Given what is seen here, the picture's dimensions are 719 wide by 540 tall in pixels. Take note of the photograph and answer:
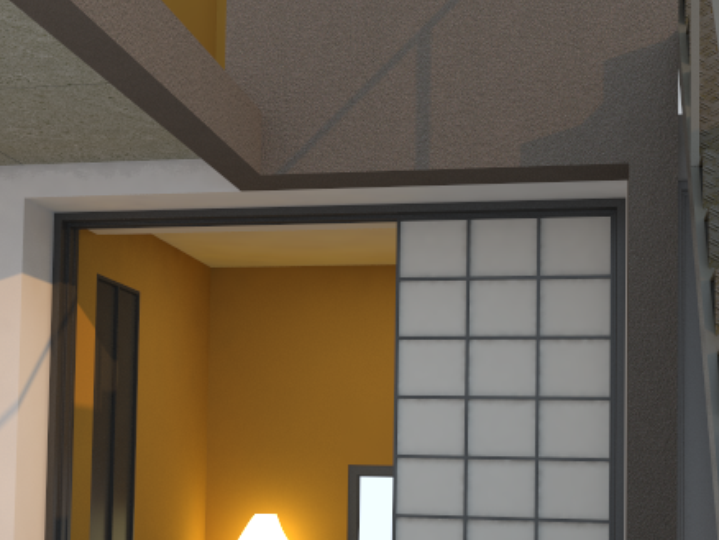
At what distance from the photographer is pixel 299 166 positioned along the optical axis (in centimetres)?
580

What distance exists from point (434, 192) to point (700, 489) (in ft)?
5.29

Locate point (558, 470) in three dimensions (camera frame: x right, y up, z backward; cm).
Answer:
(85, -86, -624)

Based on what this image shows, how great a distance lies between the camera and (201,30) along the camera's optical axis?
9269mm

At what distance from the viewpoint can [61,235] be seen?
665cm

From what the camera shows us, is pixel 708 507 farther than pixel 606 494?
No

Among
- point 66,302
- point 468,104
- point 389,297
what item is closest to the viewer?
point 468,104

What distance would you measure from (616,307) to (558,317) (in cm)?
26

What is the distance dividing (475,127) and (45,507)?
8.50 ft

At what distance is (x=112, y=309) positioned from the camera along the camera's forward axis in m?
7.52

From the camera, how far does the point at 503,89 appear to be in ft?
18.7

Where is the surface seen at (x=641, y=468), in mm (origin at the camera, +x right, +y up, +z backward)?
(1034, -736, -5424)

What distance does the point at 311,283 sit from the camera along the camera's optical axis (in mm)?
9299

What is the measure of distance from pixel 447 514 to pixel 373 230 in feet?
7.10

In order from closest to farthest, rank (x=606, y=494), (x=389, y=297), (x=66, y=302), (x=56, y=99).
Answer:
(x=56, y=99), (x=606, y=494), (x=66, y=302), (x=389, y=297)

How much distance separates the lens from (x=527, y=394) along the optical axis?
6307 millimetres

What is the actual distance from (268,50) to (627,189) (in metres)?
1.52

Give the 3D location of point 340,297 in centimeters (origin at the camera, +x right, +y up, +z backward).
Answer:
(-12, -18, -926)

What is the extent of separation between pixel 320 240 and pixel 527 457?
249cm

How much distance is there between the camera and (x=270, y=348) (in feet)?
30.4

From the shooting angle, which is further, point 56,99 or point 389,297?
point 389,297

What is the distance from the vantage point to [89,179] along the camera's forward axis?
627 centimetres

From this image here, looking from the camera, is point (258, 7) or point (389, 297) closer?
point (258, 7)
